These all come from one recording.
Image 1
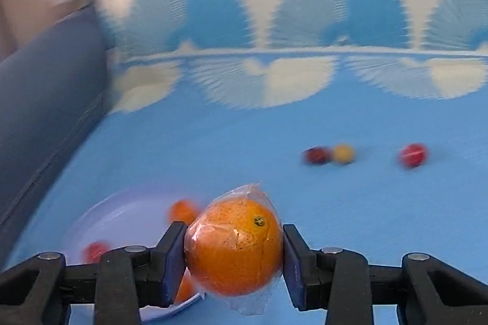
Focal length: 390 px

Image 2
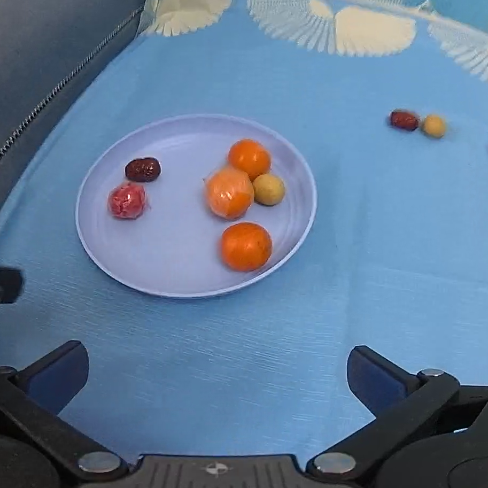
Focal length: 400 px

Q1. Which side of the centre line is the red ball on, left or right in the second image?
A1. left

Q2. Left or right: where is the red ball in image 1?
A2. right

